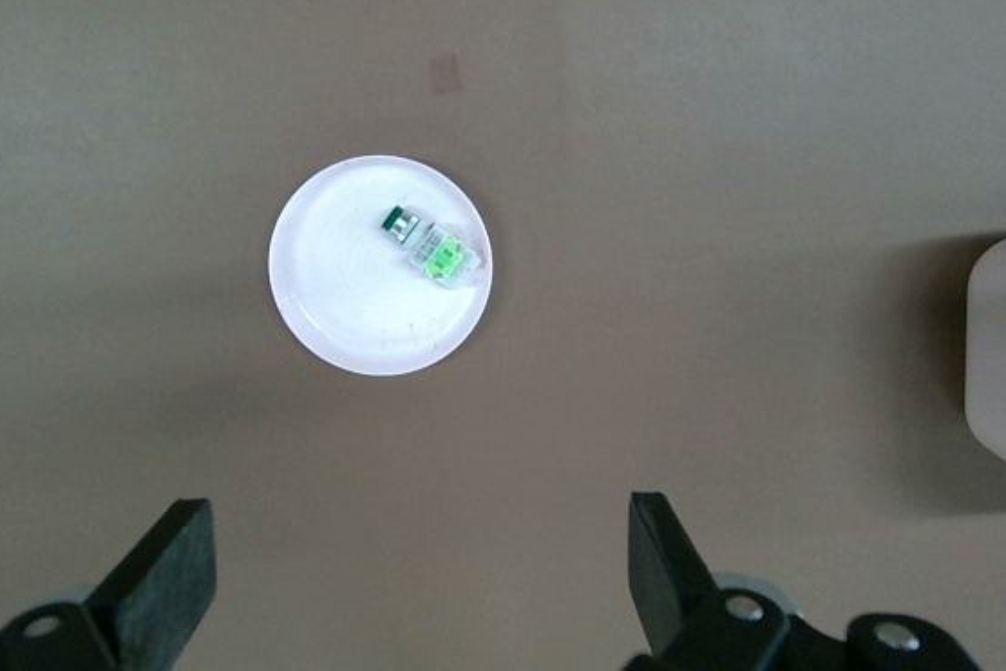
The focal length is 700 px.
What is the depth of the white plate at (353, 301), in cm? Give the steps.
Actual size ≈ 18.4 cm
Opposite edges: (301, 186), (459, 344)
Size in the image = √((459 - 301)² + (344 - 186)²) = 223 px
Depth = focal length · actual size / size in the image = 700 · 18.4 / 223 = 57.8 cm
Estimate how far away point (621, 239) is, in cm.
59.1
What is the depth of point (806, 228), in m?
0.591
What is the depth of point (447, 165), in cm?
58.3
